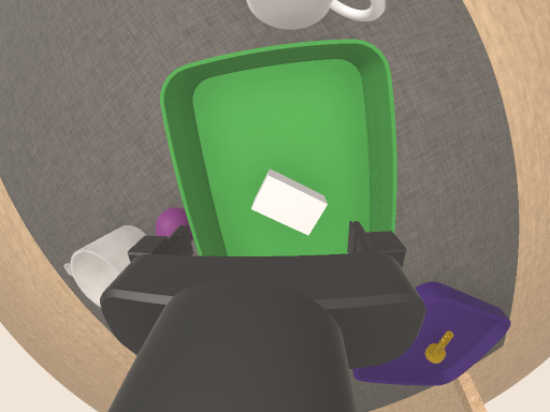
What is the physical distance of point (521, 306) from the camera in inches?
45.73

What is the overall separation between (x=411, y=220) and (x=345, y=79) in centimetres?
16.6

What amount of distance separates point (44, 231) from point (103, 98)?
253 millimetres

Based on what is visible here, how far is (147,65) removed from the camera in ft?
0.669

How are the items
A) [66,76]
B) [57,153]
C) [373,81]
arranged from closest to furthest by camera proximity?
1. [373,81]
2. [66,76]
3. [57,153]

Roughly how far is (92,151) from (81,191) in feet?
0.198

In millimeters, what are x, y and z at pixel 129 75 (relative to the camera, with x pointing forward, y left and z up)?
(207, 150, 134)

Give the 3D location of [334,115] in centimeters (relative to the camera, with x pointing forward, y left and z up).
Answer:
(21.6, -5.4, 8.2)

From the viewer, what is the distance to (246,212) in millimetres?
256

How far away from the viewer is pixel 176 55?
201 mm

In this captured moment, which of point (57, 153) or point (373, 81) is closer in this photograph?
point (373, 81)

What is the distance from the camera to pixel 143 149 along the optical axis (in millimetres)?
237

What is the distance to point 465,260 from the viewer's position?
27.3 cm

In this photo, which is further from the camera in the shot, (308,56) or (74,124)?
(74,124)

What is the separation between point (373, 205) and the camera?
0.235 meters

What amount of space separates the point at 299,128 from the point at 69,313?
6.874 feet

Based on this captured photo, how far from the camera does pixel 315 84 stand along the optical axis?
0.676ft
